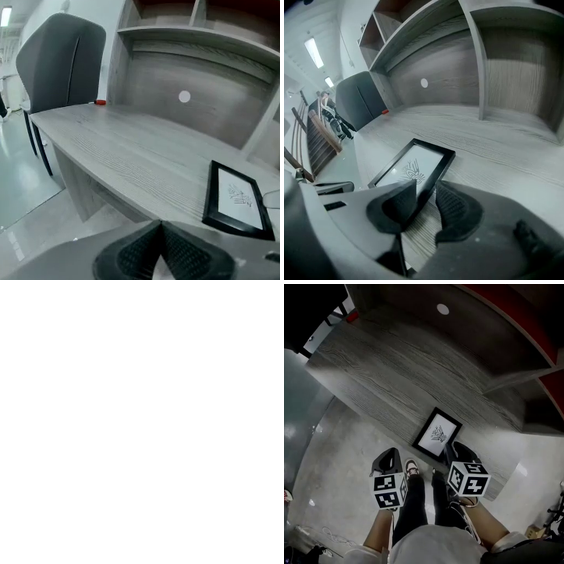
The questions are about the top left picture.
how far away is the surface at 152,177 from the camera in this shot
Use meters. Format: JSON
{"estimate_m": 0.169}
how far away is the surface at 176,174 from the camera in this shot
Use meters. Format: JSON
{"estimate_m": 0.182}
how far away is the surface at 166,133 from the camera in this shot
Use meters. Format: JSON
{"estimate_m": 0.349}
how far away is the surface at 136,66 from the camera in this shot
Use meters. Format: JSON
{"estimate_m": 0.562}
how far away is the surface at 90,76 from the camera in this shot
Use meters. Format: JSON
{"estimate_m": 0.596}
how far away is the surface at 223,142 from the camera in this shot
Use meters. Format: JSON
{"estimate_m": 0.389}
